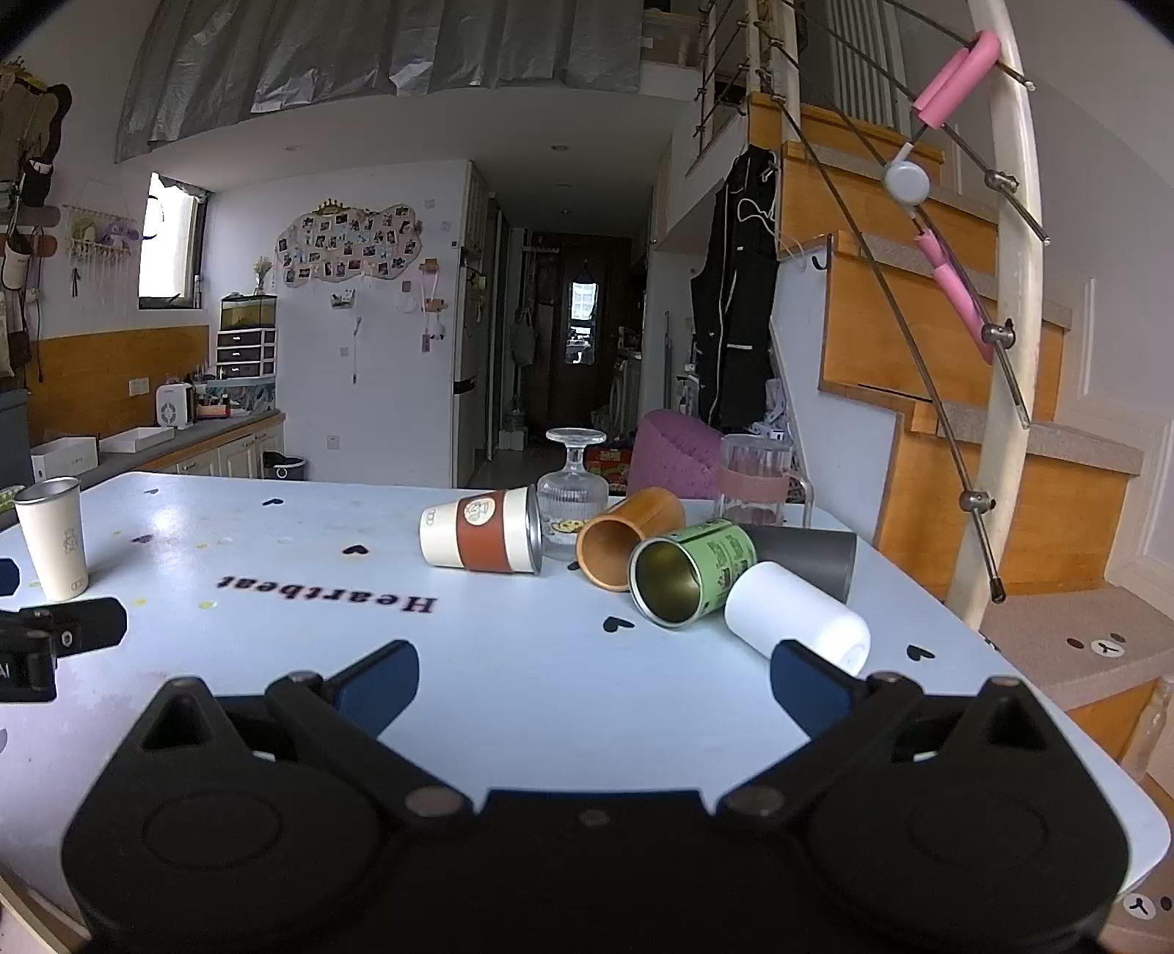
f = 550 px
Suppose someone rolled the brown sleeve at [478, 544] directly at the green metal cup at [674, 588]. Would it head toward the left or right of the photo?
right

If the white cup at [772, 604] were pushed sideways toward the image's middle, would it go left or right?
left

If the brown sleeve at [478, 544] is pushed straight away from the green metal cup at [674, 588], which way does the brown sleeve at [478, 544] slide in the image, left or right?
left

